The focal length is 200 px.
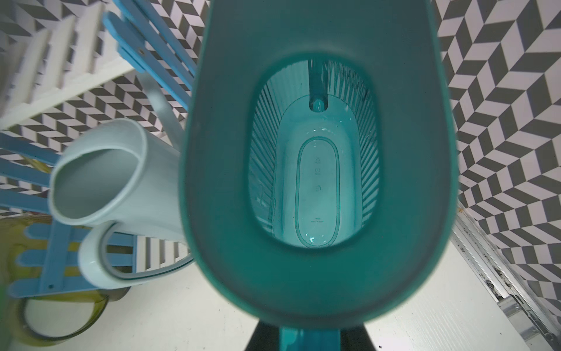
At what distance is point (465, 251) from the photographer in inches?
12.72

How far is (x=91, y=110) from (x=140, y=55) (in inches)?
16.64

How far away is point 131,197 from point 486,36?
1.292ft

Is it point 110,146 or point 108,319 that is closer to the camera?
point 110,146

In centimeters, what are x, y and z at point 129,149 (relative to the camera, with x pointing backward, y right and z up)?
(-20.0, -16.1, 2.8)

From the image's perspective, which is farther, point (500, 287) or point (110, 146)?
point (500, 287)

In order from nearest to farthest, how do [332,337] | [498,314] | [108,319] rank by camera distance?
[332,337]
[498,314]
[108,319]

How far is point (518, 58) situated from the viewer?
0.194 meters

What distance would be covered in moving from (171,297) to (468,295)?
49.8 centimetres

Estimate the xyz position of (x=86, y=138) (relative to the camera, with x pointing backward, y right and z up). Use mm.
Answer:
(-201, -207, 40)

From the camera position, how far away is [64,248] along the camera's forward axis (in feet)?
0.941

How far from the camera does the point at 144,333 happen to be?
356mm

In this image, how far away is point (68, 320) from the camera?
39.1cm

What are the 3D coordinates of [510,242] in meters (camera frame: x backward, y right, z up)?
(-0.305, 0.350, -0.092)

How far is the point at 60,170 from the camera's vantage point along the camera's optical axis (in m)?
0.187

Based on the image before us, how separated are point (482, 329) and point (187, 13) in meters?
0.661

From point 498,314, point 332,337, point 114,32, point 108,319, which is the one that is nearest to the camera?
point 332,337

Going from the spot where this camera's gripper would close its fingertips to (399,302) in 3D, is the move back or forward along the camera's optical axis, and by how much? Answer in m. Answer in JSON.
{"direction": "back", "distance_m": 0.032}

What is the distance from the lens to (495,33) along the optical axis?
201 millimetres

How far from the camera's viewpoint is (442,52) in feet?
0.861

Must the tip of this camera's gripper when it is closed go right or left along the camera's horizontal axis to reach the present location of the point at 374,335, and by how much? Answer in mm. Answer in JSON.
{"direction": "right", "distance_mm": 126}

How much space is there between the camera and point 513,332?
27.1 centimetres

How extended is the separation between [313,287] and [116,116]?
58.1 centimetres

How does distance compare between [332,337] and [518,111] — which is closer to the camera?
[332,337]

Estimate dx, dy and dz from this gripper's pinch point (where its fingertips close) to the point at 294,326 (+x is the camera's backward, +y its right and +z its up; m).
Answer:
(0.033, -0.003, 0.008)

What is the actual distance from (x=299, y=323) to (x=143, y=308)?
0.453 meters

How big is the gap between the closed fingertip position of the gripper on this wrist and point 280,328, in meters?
0.028
